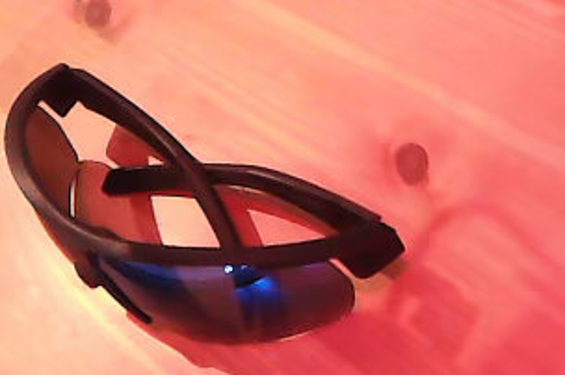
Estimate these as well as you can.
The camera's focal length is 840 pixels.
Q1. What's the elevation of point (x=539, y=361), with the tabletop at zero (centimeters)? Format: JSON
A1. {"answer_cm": 0.0}

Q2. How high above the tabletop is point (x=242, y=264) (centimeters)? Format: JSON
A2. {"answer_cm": 4.2}

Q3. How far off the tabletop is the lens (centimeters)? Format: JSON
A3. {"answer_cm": 22.4}

